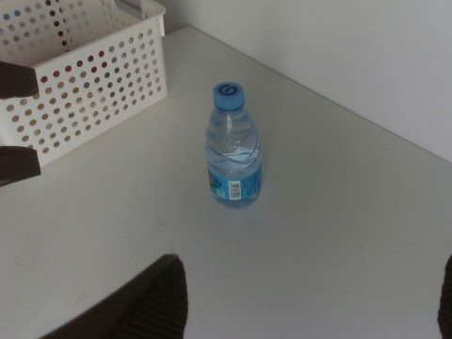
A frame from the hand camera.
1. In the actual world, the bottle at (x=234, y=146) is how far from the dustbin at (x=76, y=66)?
~22.4 centimeters
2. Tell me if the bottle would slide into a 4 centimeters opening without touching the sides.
no
